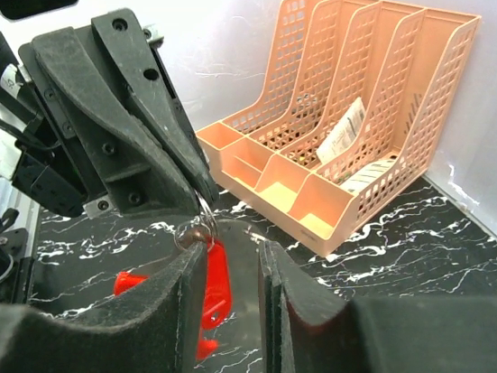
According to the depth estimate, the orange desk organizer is 59.1 cm from the camera.
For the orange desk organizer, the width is 36.3 cm.
